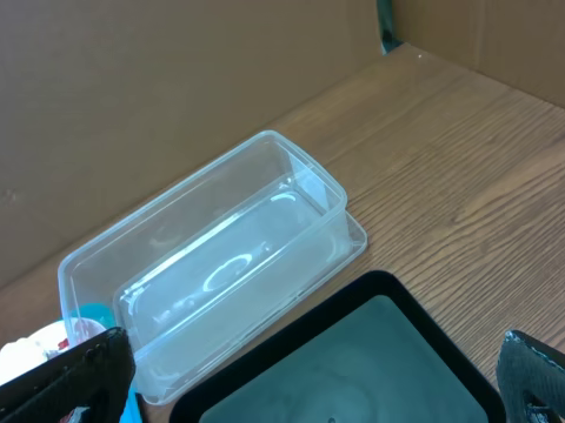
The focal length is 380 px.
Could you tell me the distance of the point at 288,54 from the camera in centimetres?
65.9

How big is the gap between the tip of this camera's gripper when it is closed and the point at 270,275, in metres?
0.33

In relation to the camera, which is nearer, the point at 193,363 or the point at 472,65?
the point at 193,363

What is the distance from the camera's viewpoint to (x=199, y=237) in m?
0.57

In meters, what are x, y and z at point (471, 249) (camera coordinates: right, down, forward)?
(0.225, 0.046, 0.437)

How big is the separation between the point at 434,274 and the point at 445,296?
0.098 ft

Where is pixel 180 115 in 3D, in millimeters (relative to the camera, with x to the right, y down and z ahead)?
(-163, -155, 632)

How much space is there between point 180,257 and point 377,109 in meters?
0.40

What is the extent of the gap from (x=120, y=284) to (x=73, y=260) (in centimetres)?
8.6

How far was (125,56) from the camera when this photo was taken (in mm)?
544

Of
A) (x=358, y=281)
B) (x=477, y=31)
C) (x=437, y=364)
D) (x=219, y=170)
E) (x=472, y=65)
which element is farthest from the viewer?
(x=472, y=65)

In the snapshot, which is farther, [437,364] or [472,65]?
[472,65]

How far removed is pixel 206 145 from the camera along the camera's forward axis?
685 millimetres

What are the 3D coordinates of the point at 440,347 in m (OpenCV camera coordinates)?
(0.158, 0.136, 0.369)

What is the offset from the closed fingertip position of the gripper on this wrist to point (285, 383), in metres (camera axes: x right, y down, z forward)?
(-0.004, 0.148, 0.310)

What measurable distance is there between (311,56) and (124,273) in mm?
473

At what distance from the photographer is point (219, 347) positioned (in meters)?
0.46

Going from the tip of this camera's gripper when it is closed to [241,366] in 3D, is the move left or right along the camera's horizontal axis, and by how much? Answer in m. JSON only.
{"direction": "left", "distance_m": 0.049}

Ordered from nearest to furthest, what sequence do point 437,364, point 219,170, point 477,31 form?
point 437,364
point 219,170
point 477,31

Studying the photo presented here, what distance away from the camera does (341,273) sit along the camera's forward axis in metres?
0.47

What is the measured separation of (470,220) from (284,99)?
1.319 ft

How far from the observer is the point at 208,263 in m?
0.54

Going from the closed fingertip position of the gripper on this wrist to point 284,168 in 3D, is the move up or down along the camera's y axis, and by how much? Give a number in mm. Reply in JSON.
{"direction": "up", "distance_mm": 97}

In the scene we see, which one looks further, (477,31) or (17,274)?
(17,274)

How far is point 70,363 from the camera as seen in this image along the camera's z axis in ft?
0.25

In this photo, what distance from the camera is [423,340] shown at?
0.39m

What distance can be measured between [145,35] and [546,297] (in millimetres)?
596
